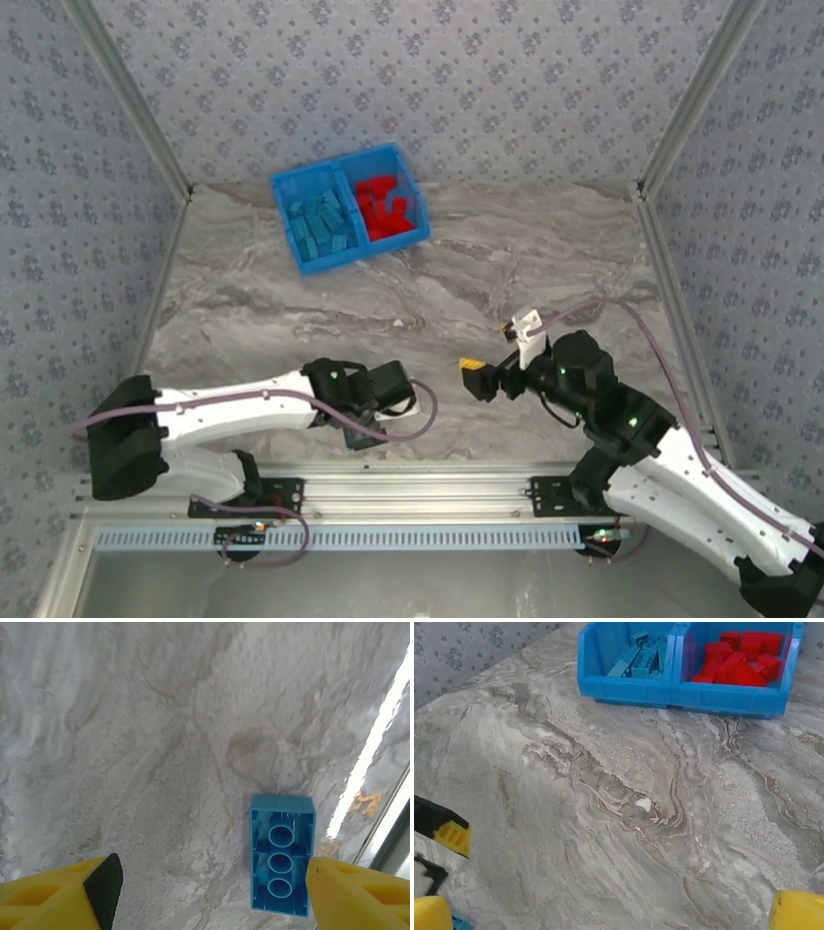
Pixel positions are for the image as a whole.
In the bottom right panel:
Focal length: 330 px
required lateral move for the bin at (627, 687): right
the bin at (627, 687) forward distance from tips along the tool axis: 44.2 centimeters
